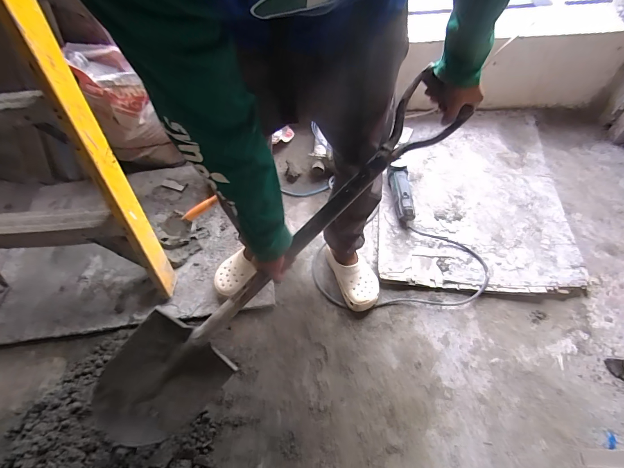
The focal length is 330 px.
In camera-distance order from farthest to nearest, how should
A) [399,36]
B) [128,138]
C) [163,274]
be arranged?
[128,138] > [163,274] > [399,36]

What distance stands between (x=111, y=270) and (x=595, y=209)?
1.587 metres

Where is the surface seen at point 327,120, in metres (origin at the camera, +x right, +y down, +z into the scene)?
(0.031, -0.224, 0.643)

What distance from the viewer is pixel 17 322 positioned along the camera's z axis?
3.352 feet

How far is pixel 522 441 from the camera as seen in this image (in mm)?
754

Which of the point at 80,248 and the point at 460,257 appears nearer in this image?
the point at 460,257

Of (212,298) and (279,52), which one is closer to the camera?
(279,52)

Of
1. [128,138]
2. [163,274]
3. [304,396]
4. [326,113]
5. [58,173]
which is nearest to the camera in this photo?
[326,113]

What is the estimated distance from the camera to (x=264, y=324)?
94.9cm

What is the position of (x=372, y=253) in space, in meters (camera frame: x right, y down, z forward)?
(0.198, 0.065, 1.064)

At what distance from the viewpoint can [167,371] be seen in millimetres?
712

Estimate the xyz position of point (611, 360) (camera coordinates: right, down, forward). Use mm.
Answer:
(733, 309, 799)

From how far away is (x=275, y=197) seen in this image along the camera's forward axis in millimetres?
557

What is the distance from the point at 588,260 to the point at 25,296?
5.696ft

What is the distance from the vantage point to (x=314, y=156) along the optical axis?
122.8 centimetres

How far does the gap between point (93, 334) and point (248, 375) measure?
1.639ft

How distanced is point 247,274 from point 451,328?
0.597 m

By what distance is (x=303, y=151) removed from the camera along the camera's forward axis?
52.83 inches

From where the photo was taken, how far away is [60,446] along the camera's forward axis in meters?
0.700

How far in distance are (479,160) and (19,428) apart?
5.275 feet

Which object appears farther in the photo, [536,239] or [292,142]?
[292,142]

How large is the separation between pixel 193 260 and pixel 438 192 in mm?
873

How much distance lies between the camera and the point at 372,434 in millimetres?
785
